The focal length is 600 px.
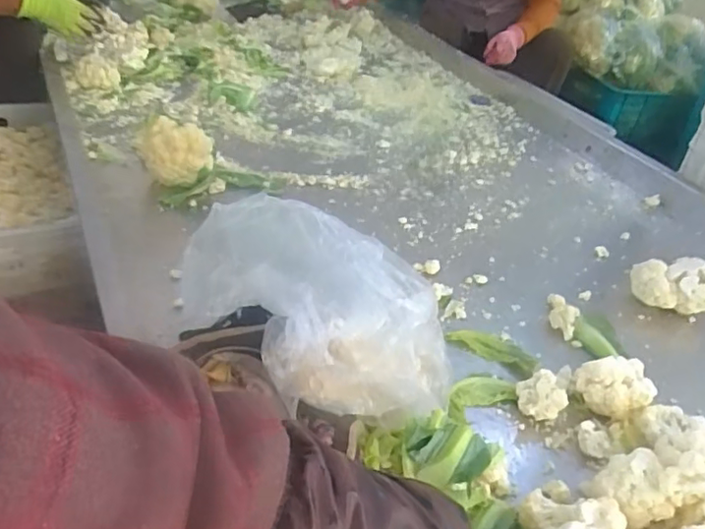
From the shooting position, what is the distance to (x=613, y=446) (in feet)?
2.132

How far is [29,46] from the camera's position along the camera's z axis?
3.955 feet

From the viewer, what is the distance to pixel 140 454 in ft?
0.789

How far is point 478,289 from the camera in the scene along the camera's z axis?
0.889 metres

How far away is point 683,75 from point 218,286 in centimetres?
153.1

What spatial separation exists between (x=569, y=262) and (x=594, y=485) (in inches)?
16.33

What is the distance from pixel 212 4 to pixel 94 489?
155.2 cm

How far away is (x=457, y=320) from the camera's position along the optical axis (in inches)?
33.04

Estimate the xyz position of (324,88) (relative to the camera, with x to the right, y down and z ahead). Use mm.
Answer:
(-63, -407, 1396)

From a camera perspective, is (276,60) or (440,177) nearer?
(440,177)

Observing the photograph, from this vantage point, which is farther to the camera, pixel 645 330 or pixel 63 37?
pixel 63 37

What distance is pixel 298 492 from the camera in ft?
0.972

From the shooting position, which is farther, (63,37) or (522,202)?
(63,37)

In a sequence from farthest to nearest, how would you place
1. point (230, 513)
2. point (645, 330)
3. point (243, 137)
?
point (243, 137), point (645, 330), point (230, 513)

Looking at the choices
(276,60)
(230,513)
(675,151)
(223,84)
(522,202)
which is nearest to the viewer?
(230,513)

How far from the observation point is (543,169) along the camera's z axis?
116.3cm

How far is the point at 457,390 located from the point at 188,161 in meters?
0.569

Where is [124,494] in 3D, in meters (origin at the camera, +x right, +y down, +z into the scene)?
(-0.084, 0.085, 0.225)

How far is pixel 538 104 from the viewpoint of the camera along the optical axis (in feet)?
4.448

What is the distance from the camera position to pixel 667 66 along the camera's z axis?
5.224 feet

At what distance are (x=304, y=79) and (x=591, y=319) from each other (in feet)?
3.053

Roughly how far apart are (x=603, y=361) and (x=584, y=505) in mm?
183

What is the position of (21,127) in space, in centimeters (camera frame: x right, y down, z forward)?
(-66.9, -27.7, 123.5)
